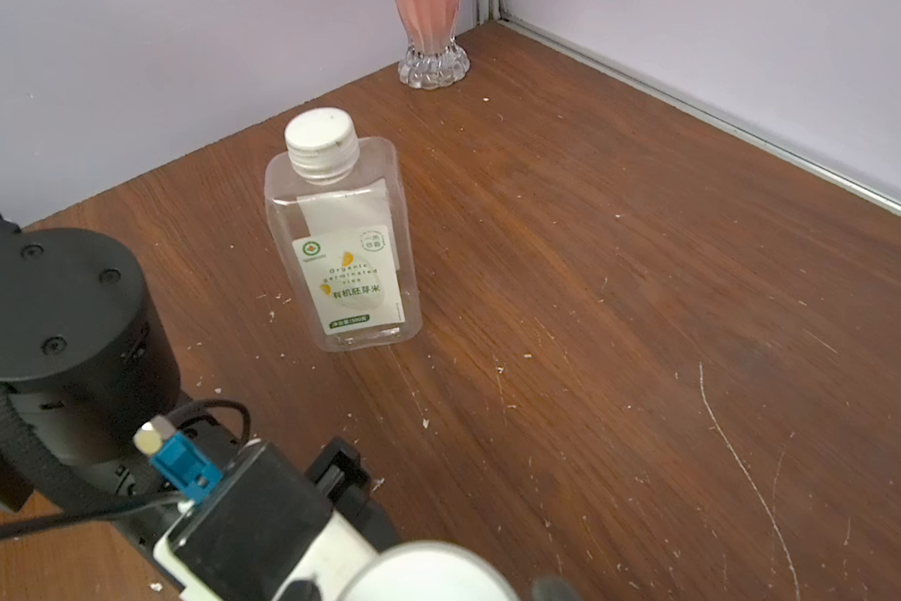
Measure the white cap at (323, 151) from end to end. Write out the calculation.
True size ≈ 4.1 cm
Edge pixels: (314, 109), (330, 179)
Size in pixels = √((330 - 314)² + (179 - 109)²) = 72 px
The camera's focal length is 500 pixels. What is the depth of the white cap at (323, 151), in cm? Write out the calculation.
Depth = focal length · true size / size in pixels = 500 · 4.1 / 72 = 28.5 cm
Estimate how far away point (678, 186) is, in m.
0.473
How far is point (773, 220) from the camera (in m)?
0.433
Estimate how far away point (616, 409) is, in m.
0.341
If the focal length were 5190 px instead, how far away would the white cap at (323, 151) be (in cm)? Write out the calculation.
Depth = focal length · true size / size in pixels = 5190 · 4.1 / 72 = 295.5 cm
